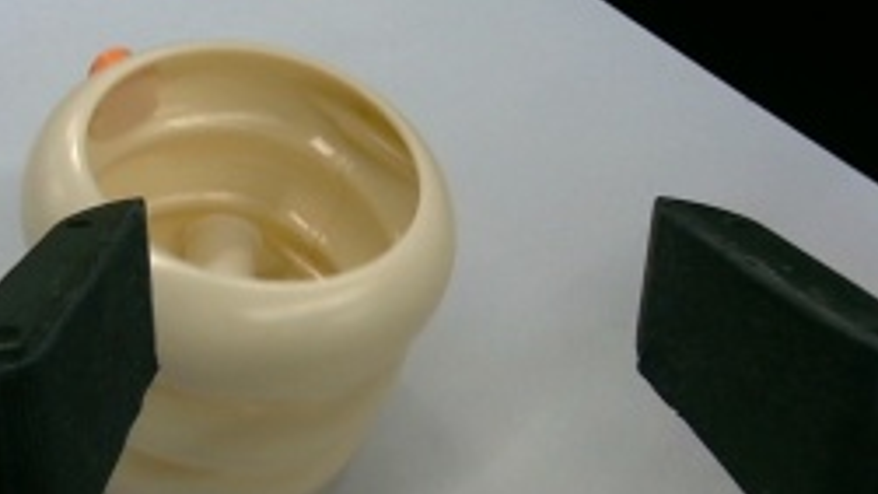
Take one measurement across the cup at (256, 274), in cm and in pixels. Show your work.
True size ≈ 12.6 cm
Endpoints: (183, 47), (324, 484)
Size in the image = √((324 - 183)² + (484 - 47)²) = 459 px
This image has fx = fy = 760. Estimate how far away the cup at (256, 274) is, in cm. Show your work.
Depth = focal length · true size / size in the image = 760 · 12.6 / 459 = 20.9 cm
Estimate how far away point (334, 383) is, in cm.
16.2
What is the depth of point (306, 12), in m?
0.418
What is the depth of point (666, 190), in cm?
38.2
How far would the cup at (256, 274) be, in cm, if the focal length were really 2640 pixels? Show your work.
Depth = focal length · true size / size in the image = 2640 · 12.6 / 459 = 72.5 cm
